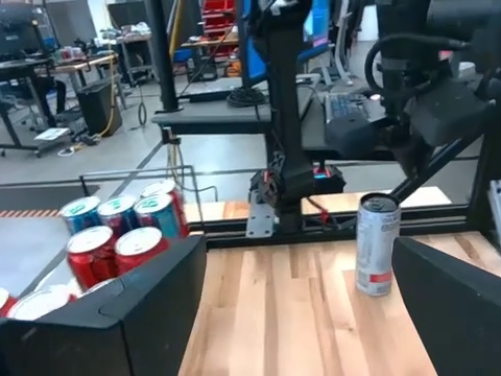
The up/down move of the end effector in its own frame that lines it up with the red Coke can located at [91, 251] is 15.2cm down.
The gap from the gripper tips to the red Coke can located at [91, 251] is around 37.8cm.
